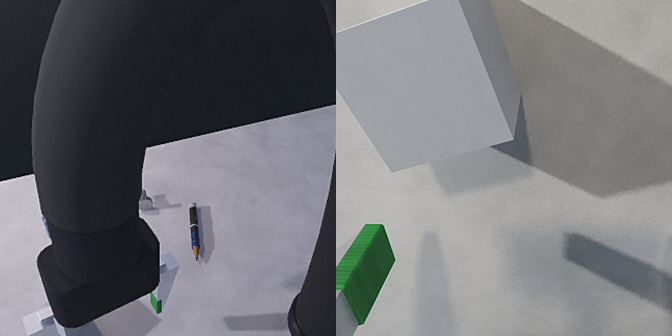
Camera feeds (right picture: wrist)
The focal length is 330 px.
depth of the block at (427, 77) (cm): 8.5
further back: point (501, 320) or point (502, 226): point (501, 320)
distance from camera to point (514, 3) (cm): 10.7
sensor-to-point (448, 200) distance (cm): 15.6
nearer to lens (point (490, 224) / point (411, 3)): point (411, 3)
